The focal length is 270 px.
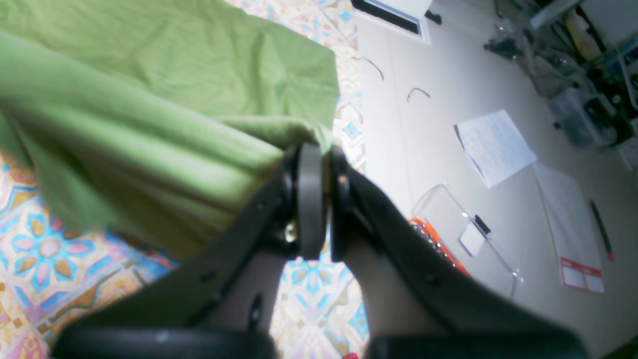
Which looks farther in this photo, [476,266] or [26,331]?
[476,266]

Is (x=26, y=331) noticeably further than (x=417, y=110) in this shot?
No

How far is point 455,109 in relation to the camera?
55.6 centimetres

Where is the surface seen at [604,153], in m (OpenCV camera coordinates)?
(0.840, -0.079, 0.789)

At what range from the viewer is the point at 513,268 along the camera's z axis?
0.45 meters

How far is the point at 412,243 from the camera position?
6.7 centimetres

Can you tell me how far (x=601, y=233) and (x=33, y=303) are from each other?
956mm

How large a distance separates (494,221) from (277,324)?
1.338ft

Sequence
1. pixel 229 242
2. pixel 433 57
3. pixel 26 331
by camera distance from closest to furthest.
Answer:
1. pixel 229 242
2. pixel 26 331
3. pixel 433 57

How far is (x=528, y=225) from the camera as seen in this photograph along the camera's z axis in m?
0.51

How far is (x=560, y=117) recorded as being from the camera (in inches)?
29.23

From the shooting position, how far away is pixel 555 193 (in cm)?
59.0

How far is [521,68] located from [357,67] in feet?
1.97

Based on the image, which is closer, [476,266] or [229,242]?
[229,242]

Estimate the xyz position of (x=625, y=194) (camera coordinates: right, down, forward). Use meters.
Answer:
(0.855, 0.039, 0.744)

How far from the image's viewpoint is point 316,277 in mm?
315

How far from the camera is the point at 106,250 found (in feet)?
0.81

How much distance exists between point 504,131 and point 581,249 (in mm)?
284

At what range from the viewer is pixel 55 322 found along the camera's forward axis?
216 mm

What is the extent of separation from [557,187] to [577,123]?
25.8 cm

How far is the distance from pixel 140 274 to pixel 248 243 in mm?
246

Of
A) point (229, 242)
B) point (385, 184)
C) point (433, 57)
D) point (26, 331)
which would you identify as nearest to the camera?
point (229, 242)

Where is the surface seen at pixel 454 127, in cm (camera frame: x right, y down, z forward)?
(26.5, -10.2, 52.9)
